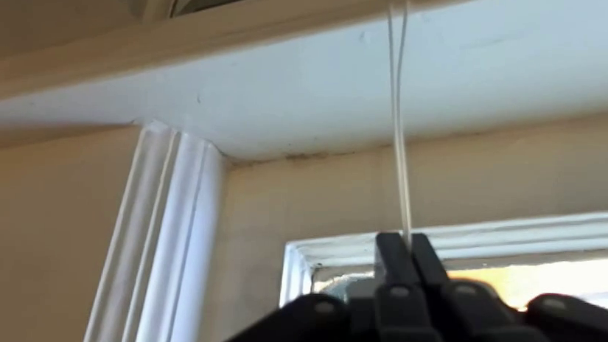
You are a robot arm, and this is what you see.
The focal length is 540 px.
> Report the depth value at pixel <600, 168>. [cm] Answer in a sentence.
Along the camera's viewing axis, pixel <600, 168> is 23.2 centimetres out.
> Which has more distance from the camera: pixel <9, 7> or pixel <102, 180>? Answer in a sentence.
Ranking pixel <102, 180> and pixel <9, 7> by depth, the farther comes out as pixel <9, 7>.
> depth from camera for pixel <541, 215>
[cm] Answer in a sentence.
Looking through the camera, pixel <541, 215> is about 23.1 centimetres away.
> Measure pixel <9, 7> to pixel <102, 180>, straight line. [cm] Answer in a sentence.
The distance from pixel <9, 7> to pixel <102, 180> is 12.4 centimetres.
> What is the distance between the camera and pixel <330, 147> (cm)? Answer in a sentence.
The depth of pixel <330, 147> is 27.5 centimetres.
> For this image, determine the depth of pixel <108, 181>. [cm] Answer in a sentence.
The camera sees pixel <108, 181> at a depth of 26.0 centimetres.
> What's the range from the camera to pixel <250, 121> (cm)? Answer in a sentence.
The camera depth at pixel <250, 121> is 26.3 centimetres.
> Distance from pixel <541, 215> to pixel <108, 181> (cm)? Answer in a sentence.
The direct distance between pixel <108, 181> and pixel <541, 215> works out to 19.8 centimetres.
